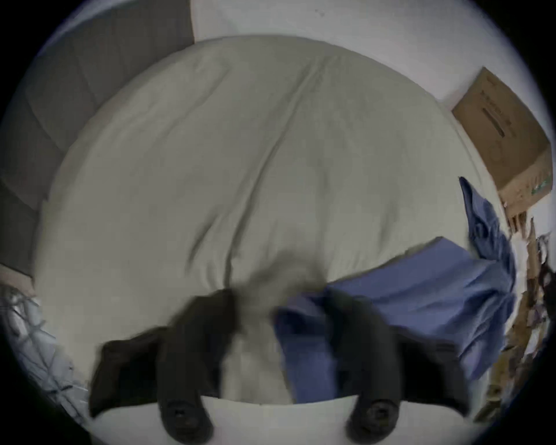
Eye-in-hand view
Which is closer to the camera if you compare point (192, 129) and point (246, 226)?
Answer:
point (246, 226)
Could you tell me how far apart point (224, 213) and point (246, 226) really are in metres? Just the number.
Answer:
0.019
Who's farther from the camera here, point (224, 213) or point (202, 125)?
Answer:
point (202, 125)
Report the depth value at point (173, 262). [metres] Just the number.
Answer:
0.104
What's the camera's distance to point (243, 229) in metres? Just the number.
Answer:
0.116
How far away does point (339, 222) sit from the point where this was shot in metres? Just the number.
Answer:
0.121
